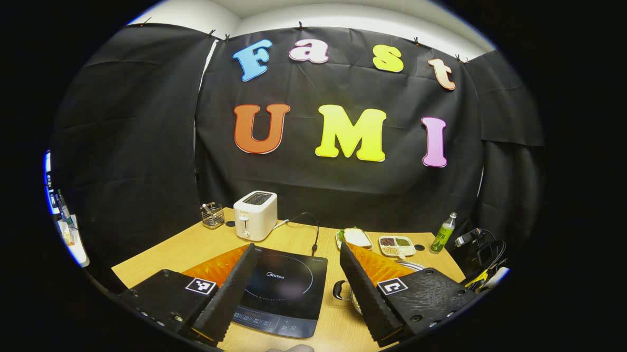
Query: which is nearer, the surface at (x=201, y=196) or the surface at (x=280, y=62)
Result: the surface at (x=280, y=62)
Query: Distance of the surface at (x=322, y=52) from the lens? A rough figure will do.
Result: 77 cm
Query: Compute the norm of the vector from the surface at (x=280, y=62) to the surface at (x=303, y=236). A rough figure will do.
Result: 112 cm
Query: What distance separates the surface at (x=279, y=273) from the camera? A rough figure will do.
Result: 40 cm
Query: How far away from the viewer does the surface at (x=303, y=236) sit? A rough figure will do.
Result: 70 cm
